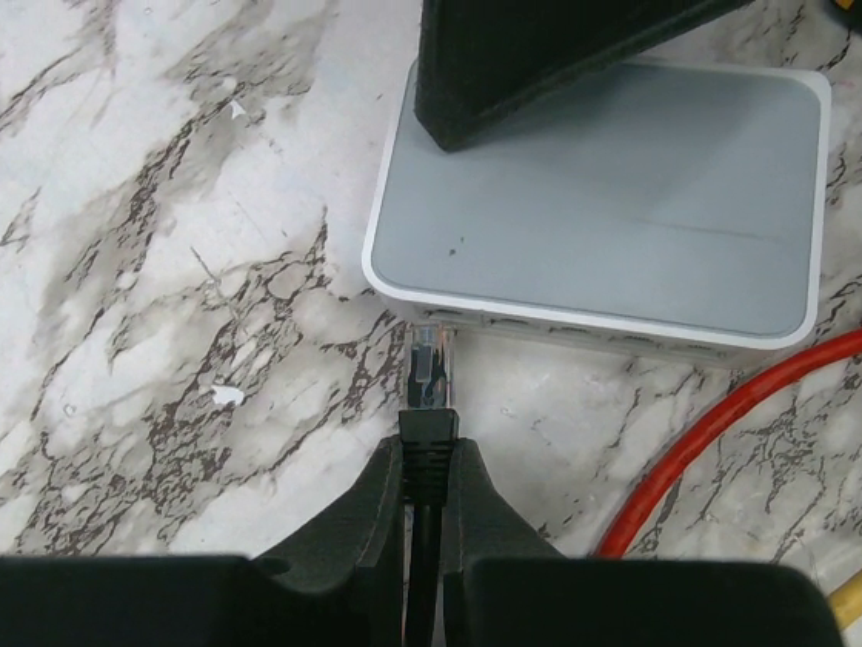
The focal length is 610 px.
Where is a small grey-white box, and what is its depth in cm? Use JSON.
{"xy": [608, 217], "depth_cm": 13.9}
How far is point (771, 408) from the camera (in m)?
0.15
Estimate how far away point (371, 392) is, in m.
0.16
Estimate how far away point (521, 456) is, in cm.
15.3
